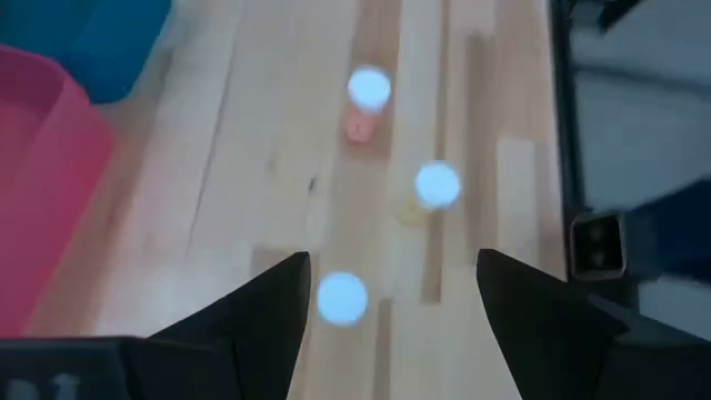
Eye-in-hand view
How far must the fingertips go to be at the pink bin at x=56, y=133 in centimeters?
20.1 cm

How far must the fingertips go to be at the blue bin at x=94, y=33 in centimeters?
23.2 cm

How far must the fingertips go to be at the small bottle at x=369, y=82 in centimeters?
14.9 cm

